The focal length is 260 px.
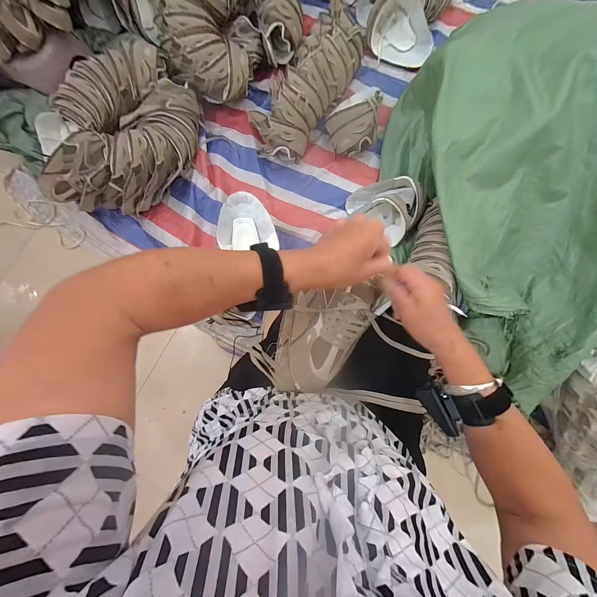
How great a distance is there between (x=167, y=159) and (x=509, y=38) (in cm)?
96.2

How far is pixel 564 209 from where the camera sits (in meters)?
0.66

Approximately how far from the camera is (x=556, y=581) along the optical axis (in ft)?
0.65

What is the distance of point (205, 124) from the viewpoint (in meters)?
0.90

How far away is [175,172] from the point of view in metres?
0.82

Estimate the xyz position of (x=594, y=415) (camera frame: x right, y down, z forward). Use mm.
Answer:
(668, 265, 577)

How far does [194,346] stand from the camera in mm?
829

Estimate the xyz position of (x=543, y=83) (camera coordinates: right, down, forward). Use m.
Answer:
(0.581, -0.509, 0.606)

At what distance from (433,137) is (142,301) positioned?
0.79 metres

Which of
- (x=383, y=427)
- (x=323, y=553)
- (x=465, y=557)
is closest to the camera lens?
(x=323, y=553)

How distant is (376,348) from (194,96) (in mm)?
966

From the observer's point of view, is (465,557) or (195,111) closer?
(465,557)

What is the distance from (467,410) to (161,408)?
830 millimetres

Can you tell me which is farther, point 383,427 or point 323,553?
point 383,427

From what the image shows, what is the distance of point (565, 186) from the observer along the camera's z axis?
652mm

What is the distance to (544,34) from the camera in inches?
24.43

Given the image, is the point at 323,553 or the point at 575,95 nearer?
the point at 323,553

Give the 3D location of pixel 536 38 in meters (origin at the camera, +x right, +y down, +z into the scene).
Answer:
(0.582, -0.637, 0.625)

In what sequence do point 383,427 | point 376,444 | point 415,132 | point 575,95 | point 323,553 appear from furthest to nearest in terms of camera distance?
point 415,132 > point 575,95 > point 383,427 > point 376,444 > point 323,553

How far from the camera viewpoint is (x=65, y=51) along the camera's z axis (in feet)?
2.66

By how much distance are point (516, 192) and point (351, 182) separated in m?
0.46

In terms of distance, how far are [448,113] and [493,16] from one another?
0.28 metres

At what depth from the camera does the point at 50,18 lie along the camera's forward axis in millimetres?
705
